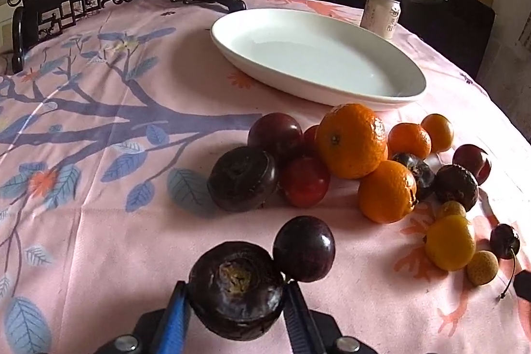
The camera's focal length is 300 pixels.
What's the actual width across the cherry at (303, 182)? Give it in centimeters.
3.1
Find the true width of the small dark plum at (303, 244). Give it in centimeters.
2.6
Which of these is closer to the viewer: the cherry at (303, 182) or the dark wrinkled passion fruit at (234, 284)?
dark wrinkled passion fruit
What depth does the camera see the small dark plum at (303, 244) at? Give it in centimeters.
11.7
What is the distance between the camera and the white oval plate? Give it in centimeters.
31.7
